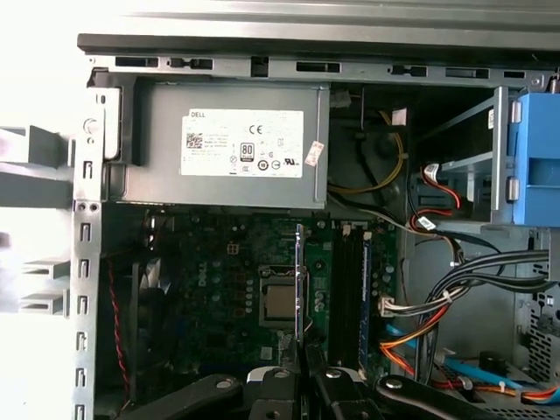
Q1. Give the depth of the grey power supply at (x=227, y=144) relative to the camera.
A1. ~22.1 centimetres

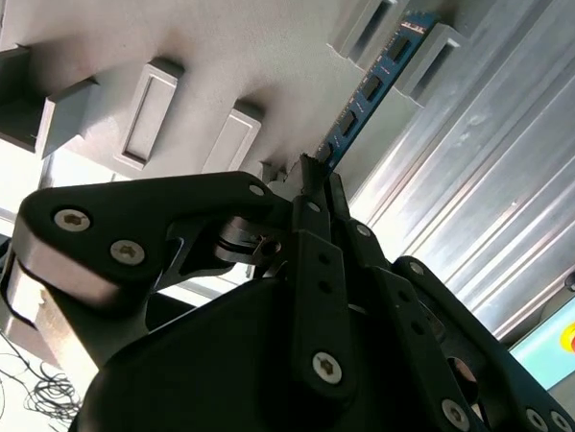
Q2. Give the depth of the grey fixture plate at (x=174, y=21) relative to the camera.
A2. ~18.5 centimetres

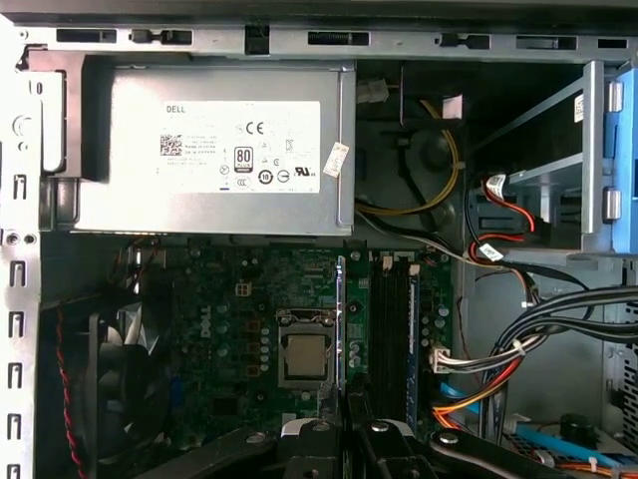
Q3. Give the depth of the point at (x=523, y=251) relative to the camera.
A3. ~23.0 centimetres

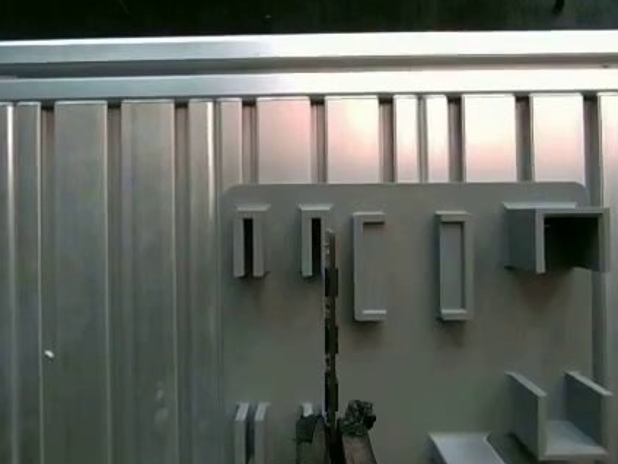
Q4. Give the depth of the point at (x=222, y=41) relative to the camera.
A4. ~32.8 centimetres

